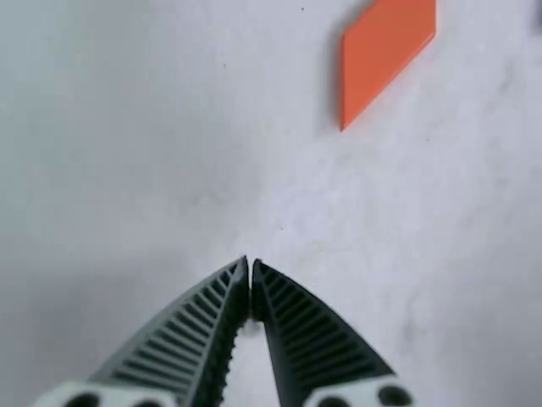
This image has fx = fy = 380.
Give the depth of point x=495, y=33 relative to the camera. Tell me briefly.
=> Around 5.8 in.
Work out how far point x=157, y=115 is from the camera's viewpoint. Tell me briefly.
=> About 6.1 in from the camera.
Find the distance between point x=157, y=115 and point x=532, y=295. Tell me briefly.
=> Best guess: 6.5 in.
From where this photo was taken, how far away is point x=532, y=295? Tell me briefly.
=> Somewhere near 5.9 in.
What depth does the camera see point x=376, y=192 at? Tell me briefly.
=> Maybe 6.0 in.
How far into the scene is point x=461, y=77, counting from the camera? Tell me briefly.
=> Depth: 5.9 in.
